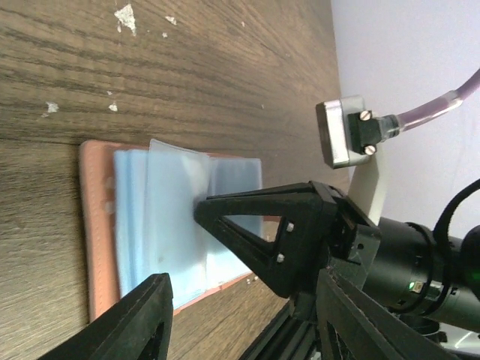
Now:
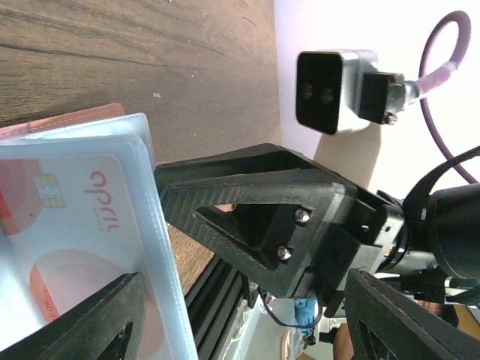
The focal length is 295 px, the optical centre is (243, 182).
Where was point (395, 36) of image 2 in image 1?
[461, 108]
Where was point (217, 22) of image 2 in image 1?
[293, 115]
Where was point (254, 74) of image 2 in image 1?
hidden
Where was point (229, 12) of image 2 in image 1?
[302, 106]
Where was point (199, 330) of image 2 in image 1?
out of view
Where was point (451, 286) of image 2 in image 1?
out of view
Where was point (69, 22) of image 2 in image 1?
[211, 131]
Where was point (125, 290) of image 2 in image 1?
on the gripper
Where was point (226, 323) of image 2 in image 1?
out of view
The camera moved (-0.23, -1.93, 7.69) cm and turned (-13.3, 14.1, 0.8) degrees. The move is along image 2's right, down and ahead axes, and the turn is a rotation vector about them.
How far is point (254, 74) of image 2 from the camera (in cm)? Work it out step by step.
Same point in image 1: hidden, so can't triangulate
Depth ≈ 44.6 cm
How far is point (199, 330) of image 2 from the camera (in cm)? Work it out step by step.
Same point in image 1: out of view, so can't triangulate
Depth ≈ 25.8 cm
